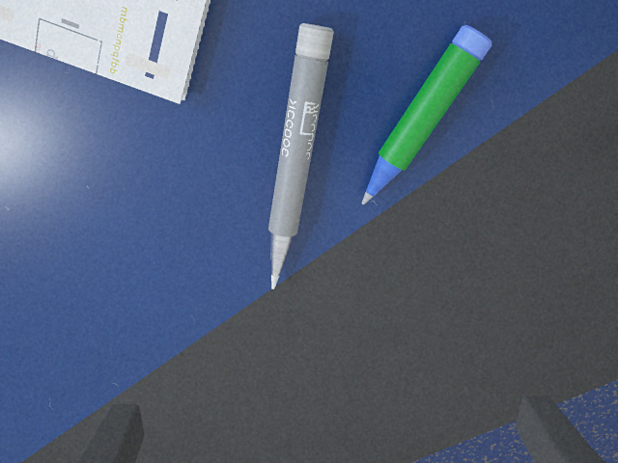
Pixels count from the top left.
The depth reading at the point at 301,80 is 20.2 cm.
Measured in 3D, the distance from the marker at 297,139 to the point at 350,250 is 6.7 cm.
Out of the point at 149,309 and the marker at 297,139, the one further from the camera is the point at 149,309.
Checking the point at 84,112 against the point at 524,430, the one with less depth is the point at 524,430.
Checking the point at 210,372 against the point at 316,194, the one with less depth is the point at 316,194.
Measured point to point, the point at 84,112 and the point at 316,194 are 11.1 cm apart.
